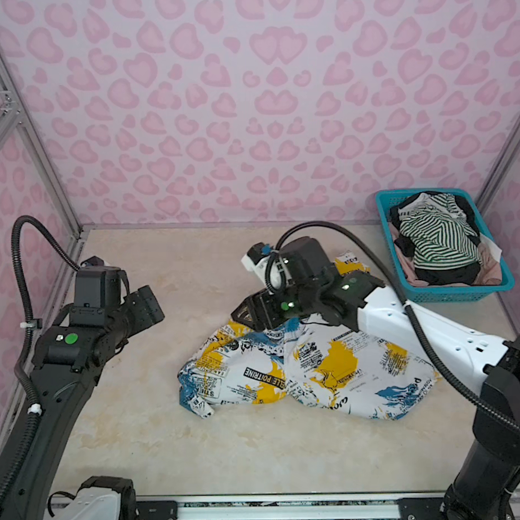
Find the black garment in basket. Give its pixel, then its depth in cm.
(461, 274), 97.9 cm
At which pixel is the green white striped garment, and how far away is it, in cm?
(439, 231), 100.1 cm
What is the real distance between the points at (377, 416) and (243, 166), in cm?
69.2
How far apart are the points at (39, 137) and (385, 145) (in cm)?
87.2
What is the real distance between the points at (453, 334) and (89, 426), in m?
0.731
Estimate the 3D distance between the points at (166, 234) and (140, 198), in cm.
12.6
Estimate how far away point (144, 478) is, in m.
0.804
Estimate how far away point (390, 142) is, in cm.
106.6
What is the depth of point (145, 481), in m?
0.802
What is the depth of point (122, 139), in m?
1.054
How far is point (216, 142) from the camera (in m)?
1.061
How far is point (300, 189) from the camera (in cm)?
117.5
